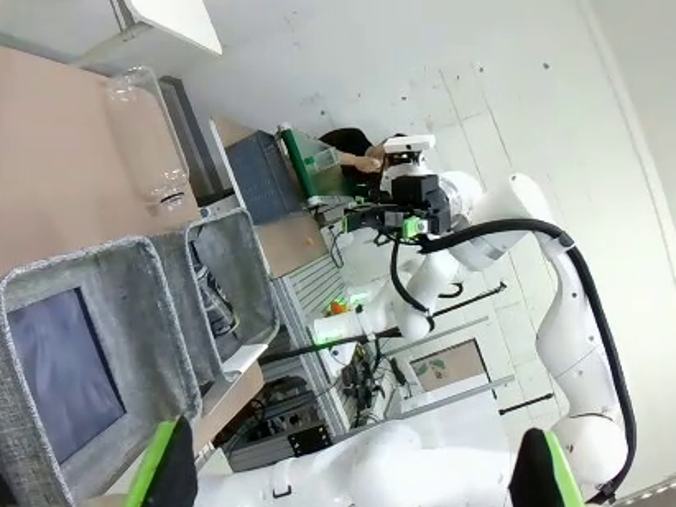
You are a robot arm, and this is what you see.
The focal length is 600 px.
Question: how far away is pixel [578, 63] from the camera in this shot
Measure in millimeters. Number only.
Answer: 3187

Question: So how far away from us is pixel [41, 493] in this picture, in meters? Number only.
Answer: 0.400

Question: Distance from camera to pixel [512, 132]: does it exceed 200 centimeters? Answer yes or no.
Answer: yes

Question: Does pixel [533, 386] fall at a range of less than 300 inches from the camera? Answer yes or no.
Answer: yes

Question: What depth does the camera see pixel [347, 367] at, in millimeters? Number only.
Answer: 2214

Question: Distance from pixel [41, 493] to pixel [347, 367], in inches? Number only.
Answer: 72.8

